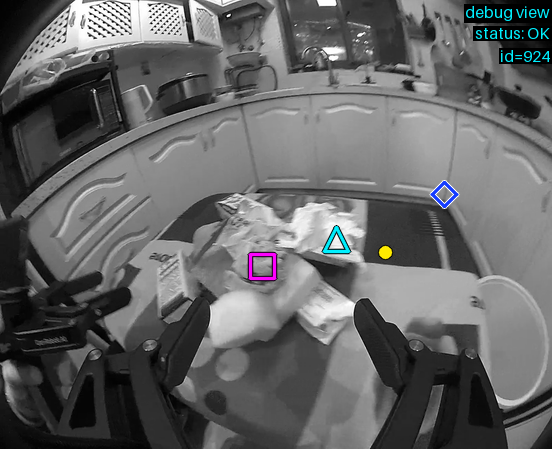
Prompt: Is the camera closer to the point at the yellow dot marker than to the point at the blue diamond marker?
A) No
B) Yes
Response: B) Yes

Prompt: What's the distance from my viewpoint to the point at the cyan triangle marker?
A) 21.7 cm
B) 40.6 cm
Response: A) 21.7 cm

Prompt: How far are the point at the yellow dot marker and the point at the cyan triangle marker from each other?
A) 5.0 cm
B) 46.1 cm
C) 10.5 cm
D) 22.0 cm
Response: C) 10.5 cm

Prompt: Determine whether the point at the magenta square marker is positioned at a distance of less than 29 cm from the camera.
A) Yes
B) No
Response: A) Yes

